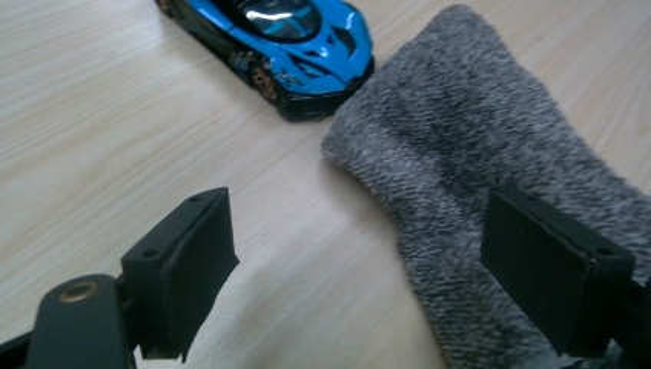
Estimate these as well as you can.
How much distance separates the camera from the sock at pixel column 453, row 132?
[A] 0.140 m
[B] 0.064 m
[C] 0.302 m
A
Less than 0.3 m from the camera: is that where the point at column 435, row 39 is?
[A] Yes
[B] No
A
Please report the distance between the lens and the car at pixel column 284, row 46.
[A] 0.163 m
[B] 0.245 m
A
